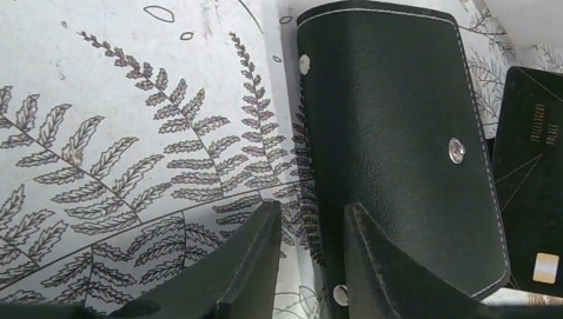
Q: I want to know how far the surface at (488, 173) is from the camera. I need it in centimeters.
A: 17.7 centimeters
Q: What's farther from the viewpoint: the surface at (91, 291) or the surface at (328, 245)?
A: The surface at (328, 245)
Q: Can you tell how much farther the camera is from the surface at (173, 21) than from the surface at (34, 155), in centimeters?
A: 2.4 centimeters
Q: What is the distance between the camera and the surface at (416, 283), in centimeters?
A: 8.6 centimeters
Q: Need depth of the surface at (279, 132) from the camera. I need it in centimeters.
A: 16.0 centimeters
